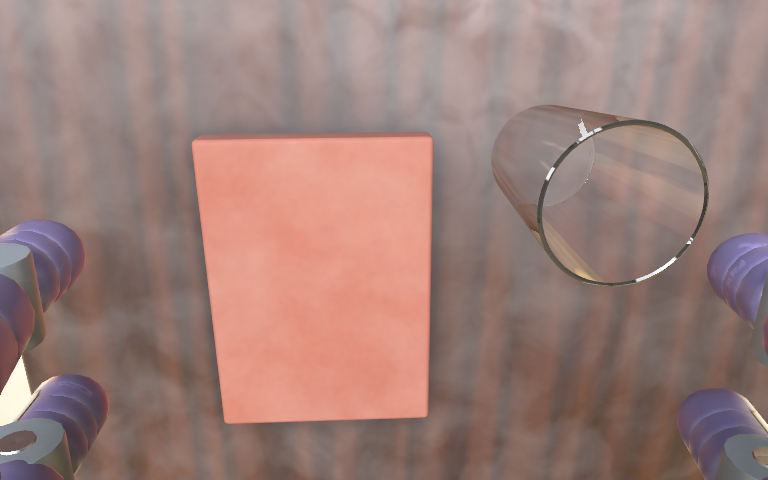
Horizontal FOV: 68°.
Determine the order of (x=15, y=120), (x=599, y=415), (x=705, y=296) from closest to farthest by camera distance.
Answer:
(x=15, y=120), (x=705, y=296), (x=599, y=415)

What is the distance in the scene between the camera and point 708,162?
0.340 m

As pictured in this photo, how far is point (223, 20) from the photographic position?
30.4cm

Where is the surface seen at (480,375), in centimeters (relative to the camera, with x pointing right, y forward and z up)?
(6.4, 38.2, -9.0)

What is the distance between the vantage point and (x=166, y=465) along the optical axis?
395 mm

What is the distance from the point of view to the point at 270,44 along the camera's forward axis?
309 millimetres

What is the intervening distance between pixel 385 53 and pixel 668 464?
348mm

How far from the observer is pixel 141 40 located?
1.003ft

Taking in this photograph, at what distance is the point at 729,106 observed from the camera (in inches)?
12.99

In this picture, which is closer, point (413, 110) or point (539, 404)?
point (413, 110)

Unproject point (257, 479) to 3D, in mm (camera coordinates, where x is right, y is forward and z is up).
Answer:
(-89, 402, -168)

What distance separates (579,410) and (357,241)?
202 millimetres

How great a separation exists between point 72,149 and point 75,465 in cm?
23.6

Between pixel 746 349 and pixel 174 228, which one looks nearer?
pixel 174 228

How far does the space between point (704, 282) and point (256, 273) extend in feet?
0.922

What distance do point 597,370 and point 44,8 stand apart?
0.392 metres

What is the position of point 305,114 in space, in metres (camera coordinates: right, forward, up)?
(-0.044, 0.322, 0.071)

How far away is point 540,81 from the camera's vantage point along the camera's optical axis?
1.053 ft

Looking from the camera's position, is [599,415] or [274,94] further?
[599,415]

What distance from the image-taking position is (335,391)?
1.168ft

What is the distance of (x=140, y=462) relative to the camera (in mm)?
394

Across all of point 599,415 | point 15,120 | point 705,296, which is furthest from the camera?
point 599,415

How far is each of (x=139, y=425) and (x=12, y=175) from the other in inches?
7.00
